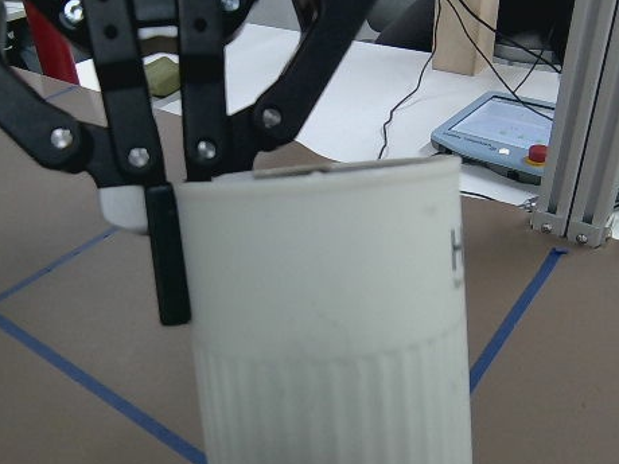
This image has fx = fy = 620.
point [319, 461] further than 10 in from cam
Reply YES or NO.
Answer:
NO
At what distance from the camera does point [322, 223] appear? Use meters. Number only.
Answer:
0.149
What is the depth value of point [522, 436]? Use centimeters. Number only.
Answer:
42.0
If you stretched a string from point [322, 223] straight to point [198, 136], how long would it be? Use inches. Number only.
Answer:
2.2
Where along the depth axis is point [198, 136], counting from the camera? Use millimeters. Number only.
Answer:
183
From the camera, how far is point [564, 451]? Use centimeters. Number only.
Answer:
40.8
